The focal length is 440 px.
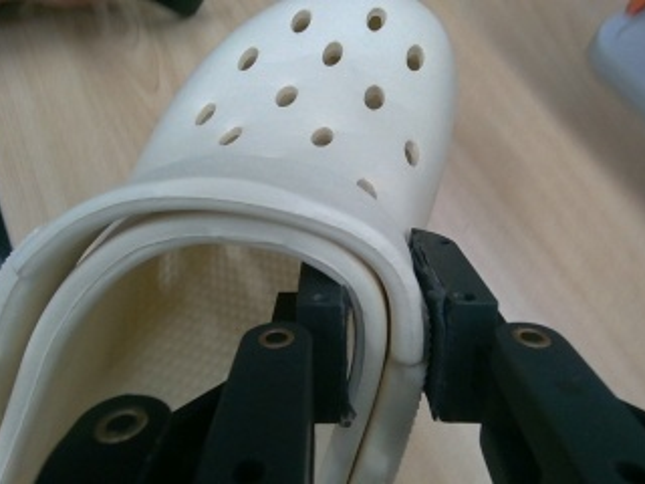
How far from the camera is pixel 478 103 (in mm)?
240

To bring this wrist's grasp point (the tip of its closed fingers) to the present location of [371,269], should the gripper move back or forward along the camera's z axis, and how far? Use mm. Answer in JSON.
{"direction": "back", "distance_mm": 34}

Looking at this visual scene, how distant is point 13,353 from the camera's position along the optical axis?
82 mm

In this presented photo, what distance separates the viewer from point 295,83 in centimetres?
11.7

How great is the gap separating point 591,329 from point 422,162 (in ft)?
0.481

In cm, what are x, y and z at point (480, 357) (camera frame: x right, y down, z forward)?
(2.7, 2.0, 7.4)

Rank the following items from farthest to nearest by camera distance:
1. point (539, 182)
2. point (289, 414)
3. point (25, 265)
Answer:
point (539, 182) > point (25, 265) > point (289, 414)

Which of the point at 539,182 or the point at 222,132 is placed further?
the point at 539,182

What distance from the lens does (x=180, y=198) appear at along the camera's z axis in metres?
0.071

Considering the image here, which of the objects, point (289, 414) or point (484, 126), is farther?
point (484, 126)

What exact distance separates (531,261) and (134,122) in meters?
0.228

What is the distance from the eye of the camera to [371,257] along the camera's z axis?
7.5 centimetres

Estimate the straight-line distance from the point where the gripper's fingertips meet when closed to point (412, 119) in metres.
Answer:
0.039

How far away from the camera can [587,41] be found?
0.815 ft

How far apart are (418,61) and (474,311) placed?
0.087m

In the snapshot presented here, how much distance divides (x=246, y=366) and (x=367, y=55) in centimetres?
9.6

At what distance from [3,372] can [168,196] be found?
0.048 meters

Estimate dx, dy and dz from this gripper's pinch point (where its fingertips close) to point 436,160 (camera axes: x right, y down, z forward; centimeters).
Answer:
(1.9, -2.9, 0.8)

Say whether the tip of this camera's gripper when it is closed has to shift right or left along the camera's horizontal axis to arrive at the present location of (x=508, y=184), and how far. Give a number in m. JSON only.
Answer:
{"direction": "right", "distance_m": 0.084}

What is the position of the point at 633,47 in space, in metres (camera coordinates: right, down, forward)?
(0.175, -0.109, 0.237)

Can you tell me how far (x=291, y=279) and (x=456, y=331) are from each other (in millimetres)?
88

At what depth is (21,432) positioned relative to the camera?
0.085 meters

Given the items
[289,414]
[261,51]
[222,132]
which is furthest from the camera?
[261,51]

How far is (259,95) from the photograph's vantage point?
0.381 ft

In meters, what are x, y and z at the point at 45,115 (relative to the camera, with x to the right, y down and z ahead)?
(-0.162, -0.074, 0.261)

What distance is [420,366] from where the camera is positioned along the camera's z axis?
8.0cm

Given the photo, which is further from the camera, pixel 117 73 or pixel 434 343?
pixel 117 73
